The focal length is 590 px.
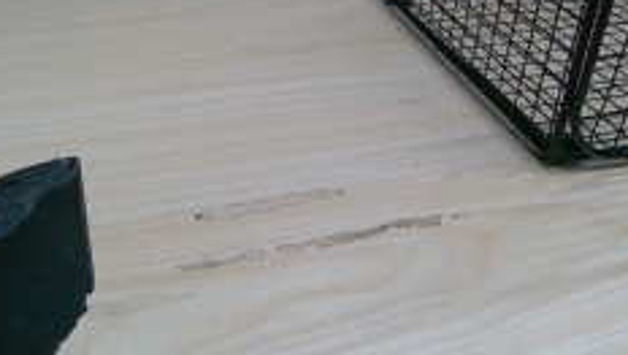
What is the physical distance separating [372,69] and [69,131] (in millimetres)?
155

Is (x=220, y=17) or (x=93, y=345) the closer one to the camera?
(x=93, y=345)

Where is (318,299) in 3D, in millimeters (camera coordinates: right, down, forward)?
(1, 38, 190)

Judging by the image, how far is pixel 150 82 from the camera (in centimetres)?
30.3

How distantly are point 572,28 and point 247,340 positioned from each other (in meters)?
0.289

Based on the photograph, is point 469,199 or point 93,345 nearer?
point 93,345

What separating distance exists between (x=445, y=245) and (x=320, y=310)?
53 millimetres

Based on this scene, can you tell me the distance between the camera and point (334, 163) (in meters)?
0.247

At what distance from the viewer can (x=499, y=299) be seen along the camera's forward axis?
0.621 feet

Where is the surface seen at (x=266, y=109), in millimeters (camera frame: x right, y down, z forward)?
(-23, -33, 282)

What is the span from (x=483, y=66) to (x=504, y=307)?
6.69 inches

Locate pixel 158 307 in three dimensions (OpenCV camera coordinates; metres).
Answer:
(-0.048, 0.040, 0.187)

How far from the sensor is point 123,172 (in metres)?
0.242

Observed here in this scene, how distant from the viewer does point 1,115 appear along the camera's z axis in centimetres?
27.7

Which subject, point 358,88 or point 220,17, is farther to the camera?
point 220,17

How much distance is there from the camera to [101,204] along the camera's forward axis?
0.227 meters

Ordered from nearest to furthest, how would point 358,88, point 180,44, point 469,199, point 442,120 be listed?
point 469,199, point 442,120, point 358,88, point 180,44

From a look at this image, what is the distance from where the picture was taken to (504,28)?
357mm

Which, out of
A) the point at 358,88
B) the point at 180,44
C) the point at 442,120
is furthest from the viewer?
the point at 180,44

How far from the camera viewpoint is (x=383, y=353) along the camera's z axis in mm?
174

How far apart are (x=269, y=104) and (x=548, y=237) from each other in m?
0.141

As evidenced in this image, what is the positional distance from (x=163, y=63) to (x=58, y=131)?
7.6 cm

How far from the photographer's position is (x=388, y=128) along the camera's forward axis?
26.8cm
